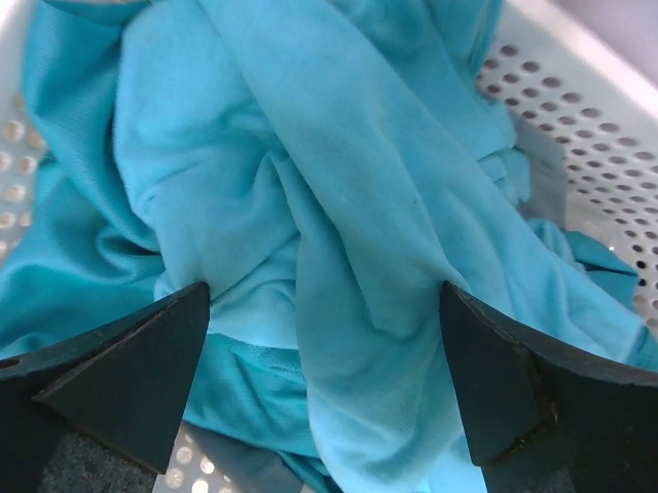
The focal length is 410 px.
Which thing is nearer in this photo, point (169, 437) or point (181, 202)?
point (169, 437)

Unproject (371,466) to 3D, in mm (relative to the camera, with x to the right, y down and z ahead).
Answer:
(13, 85, 154)

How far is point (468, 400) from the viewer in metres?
0.115

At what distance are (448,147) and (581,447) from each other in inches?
4.47

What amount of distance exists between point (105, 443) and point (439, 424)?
0.362 ft

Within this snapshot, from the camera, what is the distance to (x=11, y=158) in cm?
14.3

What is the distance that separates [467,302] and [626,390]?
7.0cm

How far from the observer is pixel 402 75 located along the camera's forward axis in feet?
0.525

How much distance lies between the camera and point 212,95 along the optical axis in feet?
0.467

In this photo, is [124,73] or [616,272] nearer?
[124,73]

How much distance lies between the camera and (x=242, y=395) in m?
0.188

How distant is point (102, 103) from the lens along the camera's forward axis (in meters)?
0.139

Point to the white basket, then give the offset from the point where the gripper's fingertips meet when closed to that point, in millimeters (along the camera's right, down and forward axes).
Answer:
(596, 123), offset (123, -73, 32)

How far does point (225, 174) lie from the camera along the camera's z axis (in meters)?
0.144

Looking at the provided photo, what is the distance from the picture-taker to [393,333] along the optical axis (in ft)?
0.489

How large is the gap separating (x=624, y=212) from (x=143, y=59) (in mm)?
258

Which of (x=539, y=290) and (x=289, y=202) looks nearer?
(x=289, y=202)

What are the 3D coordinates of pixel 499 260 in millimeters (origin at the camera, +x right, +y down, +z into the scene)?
(64, 6, 160)
